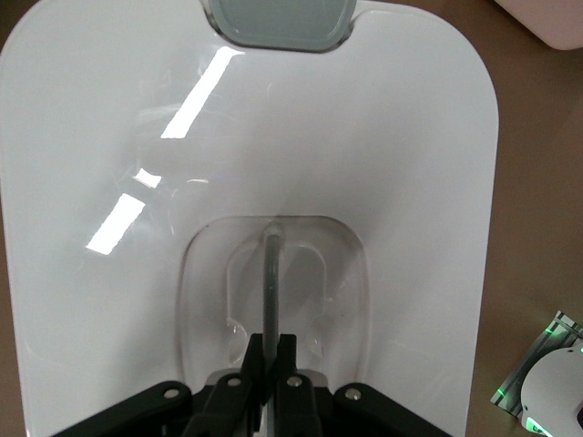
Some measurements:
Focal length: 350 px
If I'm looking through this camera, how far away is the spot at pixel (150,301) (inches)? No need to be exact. 7 in
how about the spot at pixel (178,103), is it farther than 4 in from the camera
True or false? true
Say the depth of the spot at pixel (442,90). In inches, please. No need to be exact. 7 in
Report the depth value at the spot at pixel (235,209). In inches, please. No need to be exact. 7 in
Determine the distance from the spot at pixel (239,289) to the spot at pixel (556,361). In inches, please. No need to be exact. 25 in
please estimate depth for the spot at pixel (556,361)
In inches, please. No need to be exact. 23 in
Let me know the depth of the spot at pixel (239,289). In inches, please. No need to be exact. 8 in
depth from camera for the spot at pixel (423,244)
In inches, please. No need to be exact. 8 in
